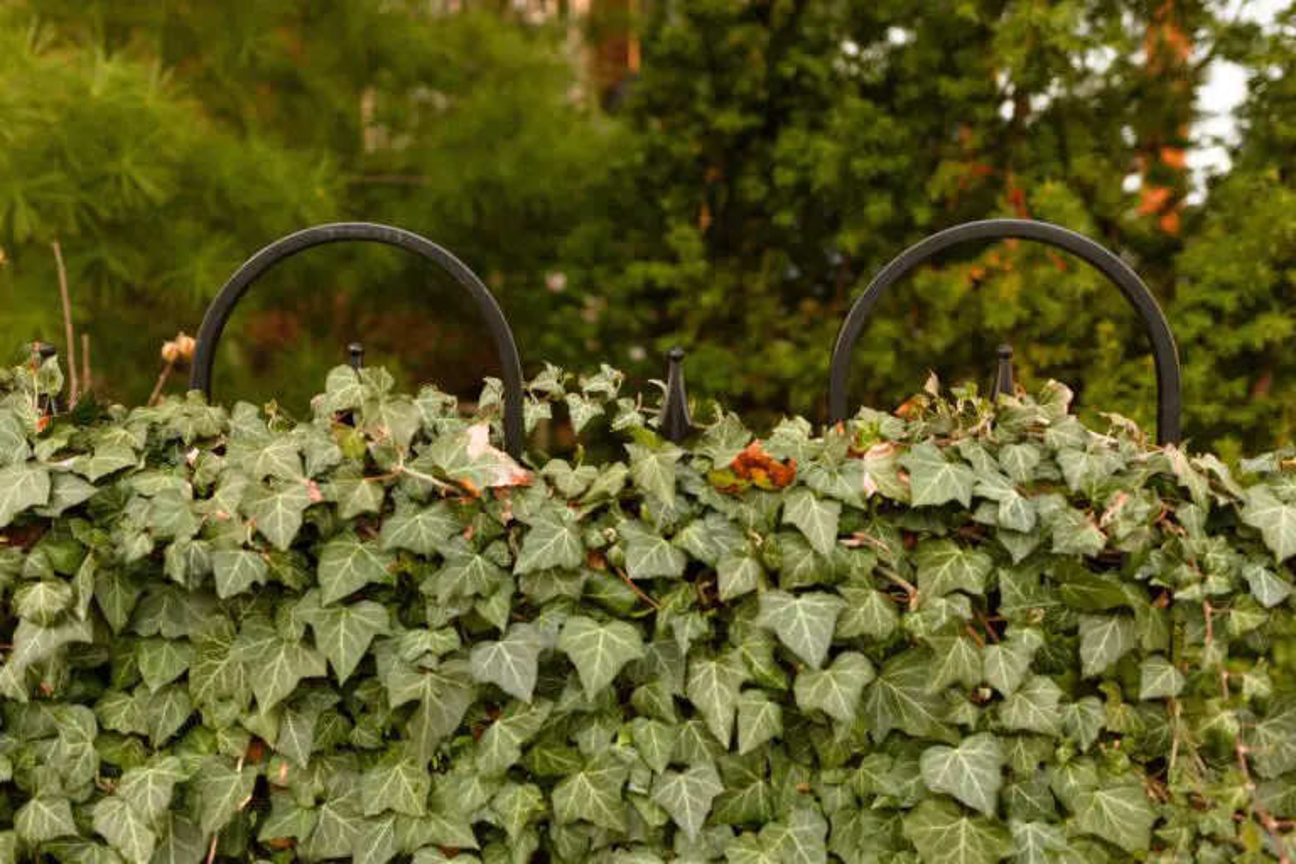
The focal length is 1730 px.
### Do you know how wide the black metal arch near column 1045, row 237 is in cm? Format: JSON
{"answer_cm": 23}

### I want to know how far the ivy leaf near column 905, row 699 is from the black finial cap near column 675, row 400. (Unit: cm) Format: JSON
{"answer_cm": 28}

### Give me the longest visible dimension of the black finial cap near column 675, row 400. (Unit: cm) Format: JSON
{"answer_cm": 7}

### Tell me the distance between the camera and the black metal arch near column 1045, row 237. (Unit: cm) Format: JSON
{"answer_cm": 132}

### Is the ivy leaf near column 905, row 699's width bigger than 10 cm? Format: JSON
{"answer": false}

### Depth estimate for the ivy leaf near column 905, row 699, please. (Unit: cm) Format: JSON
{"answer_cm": 130}

